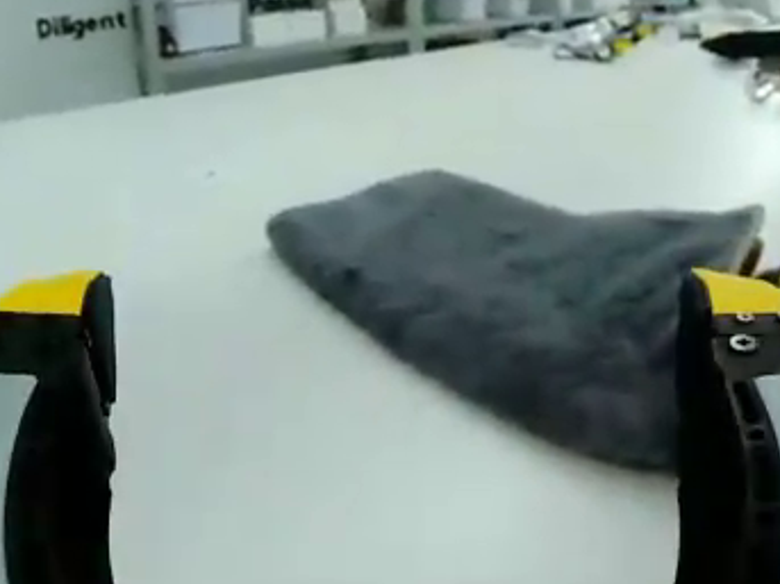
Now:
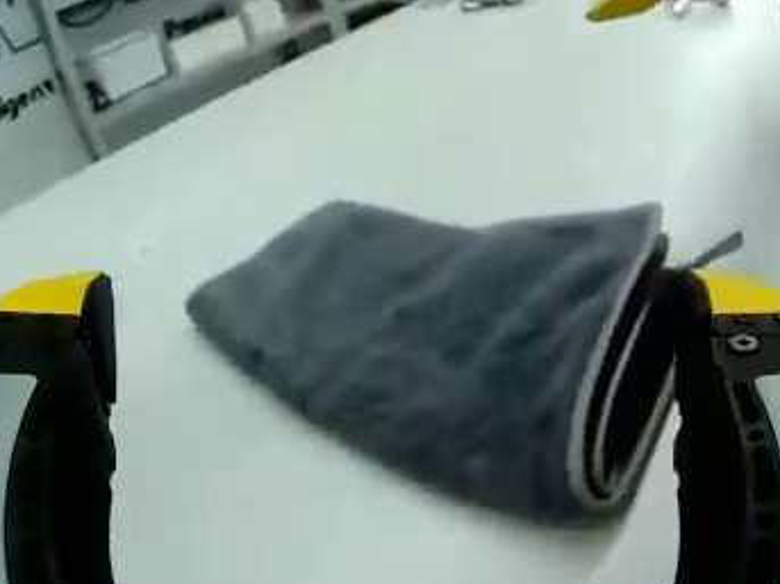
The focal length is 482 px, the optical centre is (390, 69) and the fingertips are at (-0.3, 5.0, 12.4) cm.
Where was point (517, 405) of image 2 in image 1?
[633, 352]
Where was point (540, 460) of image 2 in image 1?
[655, 400]
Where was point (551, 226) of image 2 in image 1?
[654, 217]
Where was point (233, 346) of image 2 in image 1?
[315, 271]
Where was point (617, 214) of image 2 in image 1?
[719, 214]
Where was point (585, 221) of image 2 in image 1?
[687, 217]
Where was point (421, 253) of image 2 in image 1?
[528, 222]
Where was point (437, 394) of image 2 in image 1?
[550, 334]
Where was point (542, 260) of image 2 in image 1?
[647, 240]
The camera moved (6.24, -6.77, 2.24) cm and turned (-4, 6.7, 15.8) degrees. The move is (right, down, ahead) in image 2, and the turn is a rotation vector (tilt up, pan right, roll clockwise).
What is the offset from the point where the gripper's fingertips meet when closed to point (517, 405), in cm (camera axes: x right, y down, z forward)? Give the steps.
Same point in image 1: (633, 352)
Lens distortion: too large to triangulate
Estimated depth: about 17.3 cm
Right of the camera: about 5.7 cm
Down from the camera: about 15.2 cm
From the fingertips = (right, down, depth) - fingertips = (5.7, 15.2, 17.3) - (-0.3, 5.0, 12.4) = (6.0, 10.2, 4.9) cm
Between the fingers? no
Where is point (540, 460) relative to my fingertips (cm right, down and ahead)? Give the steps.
Same point in image 1: (655, 400)
Lens distortion: too large to triangulate
Estimated depth: about 14.2 cm
Right of the camera: about 6.1 cm
Down from the camera: about 16.1 cm
From the fingertips = (right, down, depth) - fingertips = (6.1, 16.1, 14.2) - (-0.3, 5.0, 12.4) = (6.4, 11.1, 1.8) cm
Between the fingers? no
